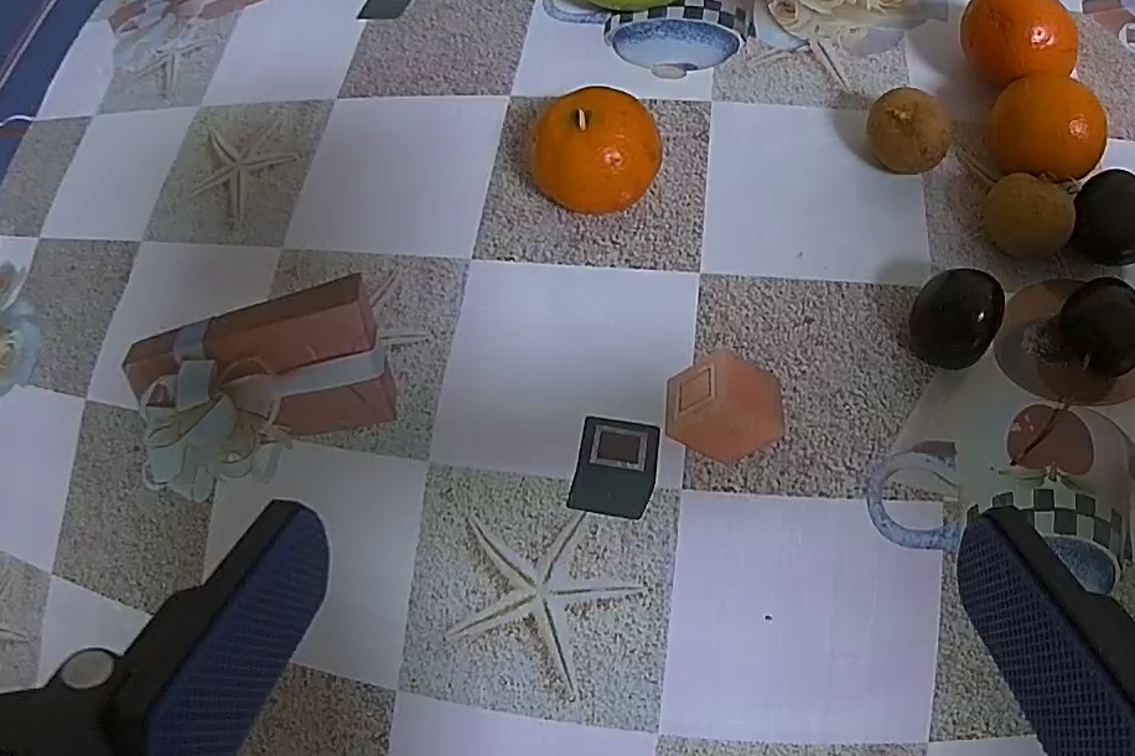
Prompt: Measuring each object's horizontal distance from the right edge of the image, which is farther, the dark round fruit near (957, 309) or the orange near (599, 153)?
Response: The orange.

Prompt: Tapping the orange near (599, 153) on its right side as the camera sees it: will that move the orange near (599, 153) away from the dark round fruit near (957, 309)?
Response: Yes.

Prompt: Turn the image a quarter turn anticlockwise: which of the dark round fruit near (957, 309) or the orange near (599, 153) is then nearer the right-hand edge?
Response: The dark round fruit.

